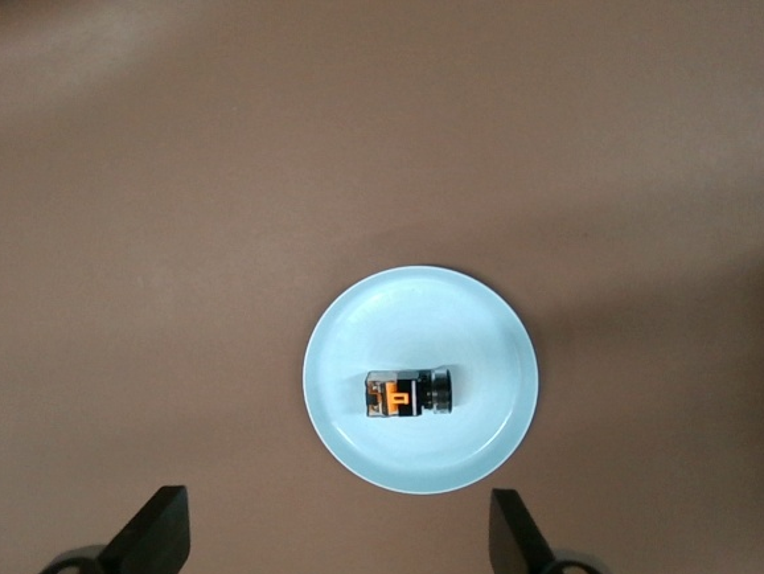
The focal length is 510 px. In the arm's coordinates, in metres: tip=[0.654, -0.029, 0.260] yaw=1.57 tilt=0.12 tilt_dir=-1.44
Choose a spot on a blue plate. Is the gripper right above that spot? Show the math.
Blue plate: pixel (410, 318)
Going straight down, the gripper lands at: (396, 368)
Offset right in the image: about 0.011 m
Offset up in the image: about 0.040 m
Image right, in the arm's axes = (cos(yaw), sin(yaw)) = (cos(1.57), sin(1.57)) = (0.001, 1.000)
Image up, in the arm's axes = (-sin(yaw), cos(yaw)) = (-1.000, 0.001)
Move = offset right * image right + offset up * image up = 0.011 * (0.001, 1.000) + 0.040 * (-1.000, 0.001) = (-0.040, 0.011) m
New position = tip + move = (0.654, -0.029) + (-0.040, 0.011) = (0.614, -0.018) m
Distance to move = sqrt((-0.040)^2 + 0.011^2) = 0.041 m
Lined up (within 0.02 m)? 0.041 >= 0.02, so no
